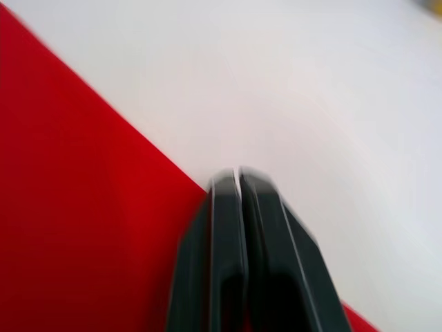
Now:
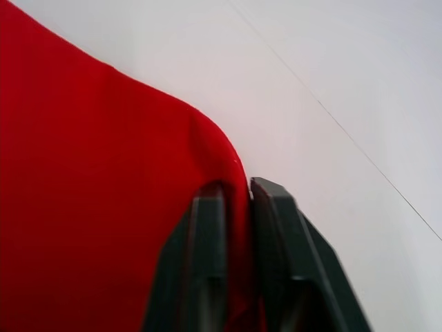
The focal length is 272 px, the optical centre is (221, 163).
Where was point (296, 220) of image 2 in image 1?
on the gripper
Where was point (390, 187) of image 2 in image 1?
out of view
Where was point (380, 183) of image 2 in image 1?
out of view
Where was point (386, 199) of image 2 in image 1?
out of view
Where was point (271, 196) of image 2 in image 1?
on the gripper
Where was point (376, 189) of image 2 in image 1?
out of view
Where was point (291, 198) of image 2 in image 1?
on the gripper
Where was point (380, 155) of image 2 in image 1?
out of view
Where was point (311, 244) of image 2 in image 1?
on the gripper
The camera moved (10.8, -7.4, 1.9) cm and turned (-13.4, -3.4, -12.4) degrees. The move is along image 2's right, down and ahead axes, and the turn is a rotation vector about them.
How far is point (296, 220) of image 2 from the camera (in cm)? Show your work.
In image 1: it moves with the camera, so can't triangulate
Depth by eye ≈ 6.5 cm
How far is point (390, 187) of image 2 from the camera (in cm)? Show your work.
In image 1: out of view, so can't triangulate
Depth by eye ≈ 14.9 cm
